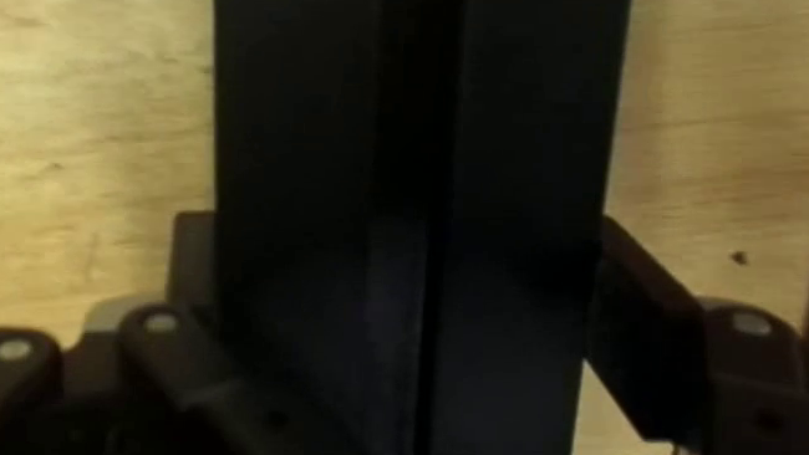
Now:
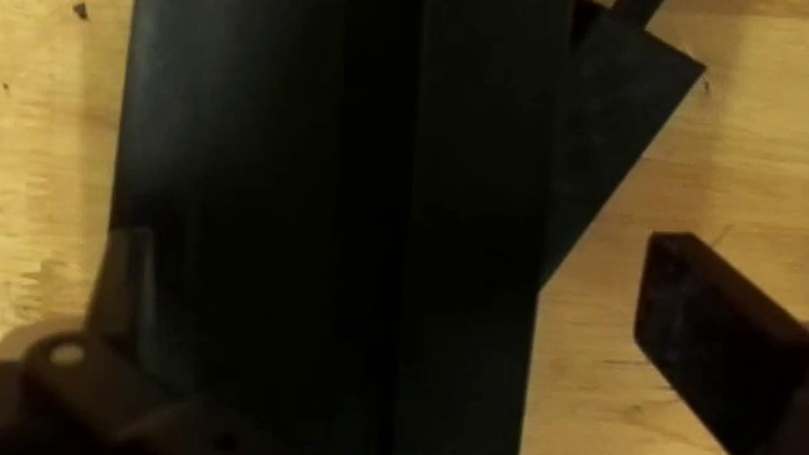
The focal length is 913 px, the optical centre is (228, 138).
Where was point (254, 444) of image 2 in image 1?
on the gripper
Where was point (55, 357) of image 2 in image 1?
on the gripper
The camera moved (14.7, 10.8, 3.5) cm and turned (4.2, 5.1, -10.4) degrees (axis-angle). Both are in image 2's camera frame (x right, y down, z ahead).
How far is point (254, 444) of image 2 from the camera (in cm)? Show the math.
In image 1: it moves with the camera, so can't triangulate
Depth by eye ≈ 8.9 cm
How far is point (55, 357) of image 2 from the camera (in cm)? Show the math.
In image 1: it moves with the camera, so can't triangulate
Depth by eye ≈ 11.2 cm
